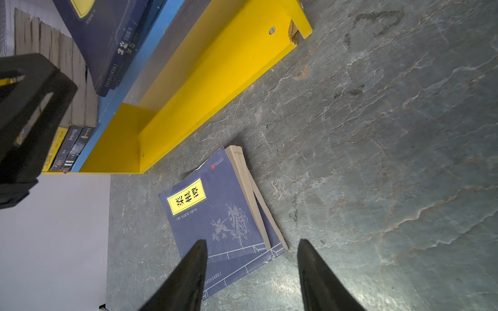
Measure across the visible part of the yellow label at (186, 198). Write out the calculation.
Physical size ≈ 3.2 cm
Edges: (182, 189), (191, 206)
Apparent size = √((191 - 182)² + (206 - 189)²) = 19 px
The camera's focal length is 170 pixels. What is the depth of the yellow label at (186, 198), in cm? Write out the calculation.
Depth = focal length · physical size / apparent size = 170 · 3.2 / 19 = 28.6 cm
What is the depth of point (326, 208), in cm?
18.6
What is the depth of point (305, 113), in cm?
21.1
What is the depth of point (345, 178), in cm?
17.8
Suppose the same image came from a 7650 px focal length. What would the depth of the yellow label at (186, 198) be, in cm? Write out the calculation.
Depth = focal length · physical size / apparent size = 7650 · 3.2 / 19 = 1288.4 cm
